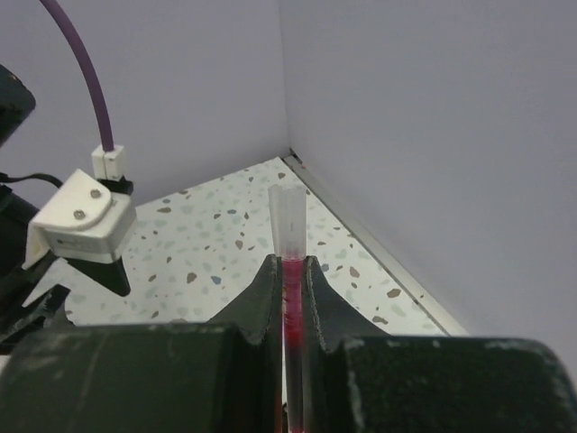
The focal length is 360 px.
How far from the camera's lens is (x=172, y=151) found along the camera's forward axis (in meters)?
0.649

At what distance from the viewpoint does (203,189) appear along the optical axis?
26.16 inches

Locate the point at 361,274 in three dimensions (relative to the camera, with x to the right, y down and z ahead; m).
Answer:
(0.093, 0.074, 0.499)

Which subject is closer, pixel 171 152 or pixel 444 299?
pixel 444 299

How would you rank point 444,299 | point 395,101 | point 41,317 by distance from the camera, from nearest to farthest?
point 41,317, point 395,101, point 444,299

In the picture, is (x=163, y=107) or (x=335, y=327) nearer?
(x=335, y=327)

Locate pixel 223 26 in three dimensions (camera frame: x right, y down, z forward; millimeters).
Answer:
(-116, -313, 564)

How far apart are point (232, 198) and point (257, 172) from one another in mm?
83

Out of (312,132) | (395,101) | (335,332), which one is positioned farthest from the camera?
(312,132)

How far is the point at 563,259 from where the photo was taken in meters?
0.299

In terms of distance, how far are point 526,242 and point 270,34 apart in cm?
51.1

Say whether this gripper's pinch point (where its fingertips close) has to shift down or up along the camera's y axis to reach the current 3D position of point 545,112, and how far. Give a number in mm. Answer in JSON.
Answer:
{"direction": "up", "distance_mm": 101}

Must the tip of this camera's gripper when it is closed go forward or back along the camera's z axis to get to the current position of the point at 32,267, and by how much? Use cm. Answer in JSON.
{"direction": "forward", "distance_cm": 7.9}

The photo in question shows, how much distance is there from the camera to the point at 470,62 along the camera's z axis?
308 mm

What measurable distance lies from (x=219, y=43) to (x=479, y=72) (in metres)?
0.427

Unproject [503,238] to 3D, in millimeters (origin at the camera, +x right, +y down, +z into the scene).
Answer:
(206, 17, 349)

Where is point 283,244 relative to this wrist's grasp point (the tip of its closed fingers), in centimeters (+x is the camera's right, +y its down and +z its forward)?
(-0.4, -0.8, 0.7)

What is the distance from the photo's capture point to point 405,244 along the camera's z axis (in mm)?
510

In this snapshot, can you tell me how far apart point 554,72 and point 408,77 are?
0.499ft

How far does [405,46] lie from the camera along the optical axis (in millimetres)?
369

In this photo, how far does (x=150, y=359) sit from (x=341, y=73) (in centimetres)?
51.9

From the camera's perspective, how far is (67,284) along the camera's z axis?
0.520m

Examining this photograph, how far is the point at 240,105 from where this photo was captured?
0.660 m

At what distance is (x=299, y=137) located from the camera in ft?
2.320

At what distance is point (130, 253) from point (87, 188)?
1.211 feet

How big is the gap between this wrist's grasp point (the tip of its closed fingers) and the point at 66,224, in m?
0.143

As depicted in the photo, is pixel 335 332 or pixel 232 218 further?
pixel 232 218
